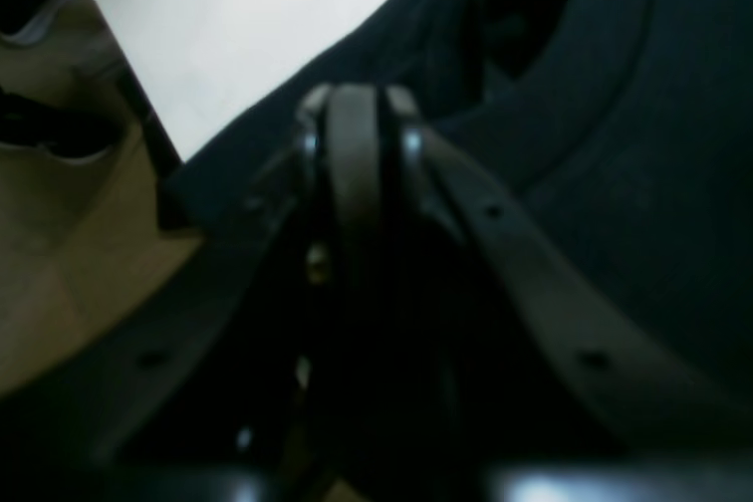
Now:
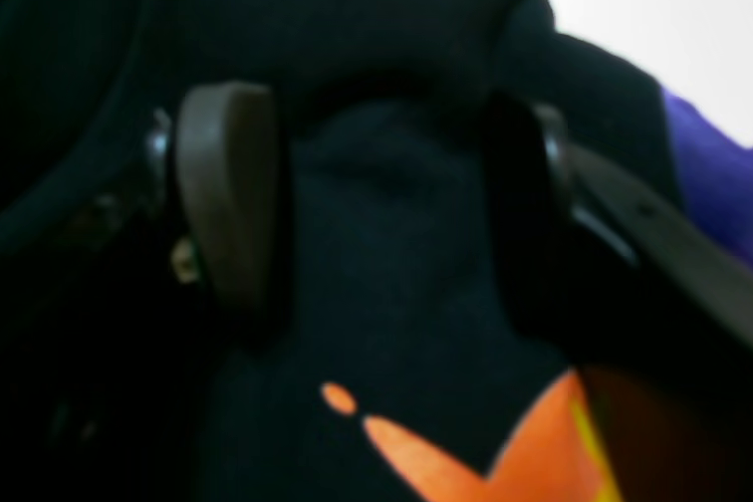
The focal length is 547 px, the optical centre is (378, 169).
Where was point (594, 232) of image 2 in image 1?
on the gripper
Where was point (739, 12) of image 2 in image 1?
out of view
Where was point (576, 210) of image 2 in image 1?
on the gripper
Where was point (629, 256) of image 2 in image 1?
on the gripper
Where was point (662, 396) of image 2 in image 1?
on the gripper
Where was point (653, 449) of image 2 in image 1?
on the gripper
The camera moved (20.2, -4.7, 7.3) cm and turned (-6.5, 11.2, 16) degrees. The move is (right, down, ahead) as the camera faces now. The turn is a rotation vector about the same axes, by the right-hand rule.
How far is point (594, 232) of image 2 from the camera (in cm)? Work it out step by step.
In image 1: it moves with the camera, so can't triangulate
Estimated depth: about 7.7 cm
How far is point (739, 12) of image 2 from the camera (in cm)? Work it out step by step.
In image 1: out of view, so can't triangulate
Estimated depth: about 13.1 cm
